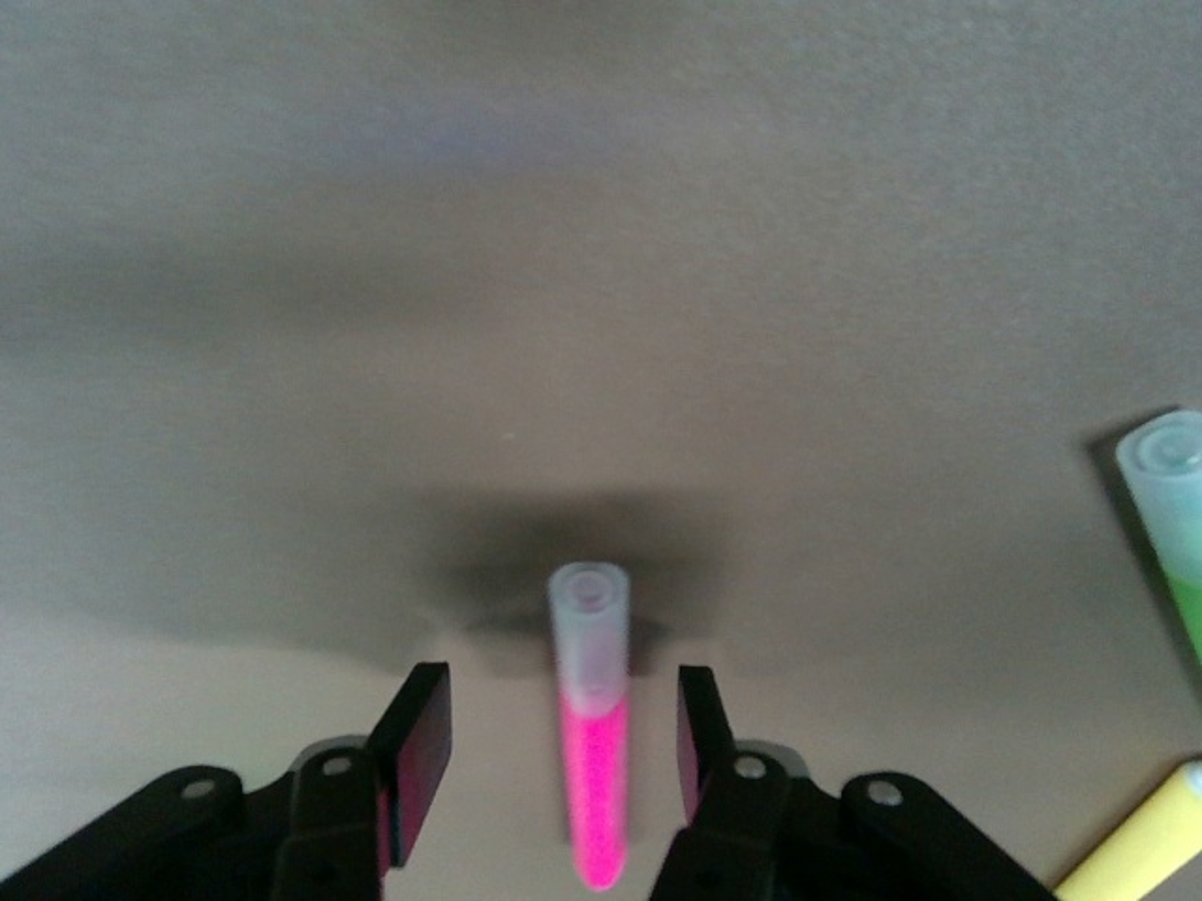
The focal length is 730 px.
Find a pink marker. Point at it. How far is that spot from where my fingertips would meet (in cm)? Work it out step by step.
Where the fingertips would meet: at (560, 733), depth ≈ 16.4 cm
Pink marker: at (592, 751), depth ≈ 17.6 cm
Ahead = object depth − fingertip depth = 17.6 − 16.4 = 1.2 cm
Right of the fingertips ≈ 0.7 cm
Down from the fingertips ≈ 0.9 cm
Distance = √(ahead² + right² + down²) = √(1.2² + 0.7² + 0.9²) = 1.7 cm
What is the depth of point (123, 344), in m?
0.12
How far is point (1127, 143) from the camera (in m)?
0.10
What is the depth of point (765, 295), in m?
0.11
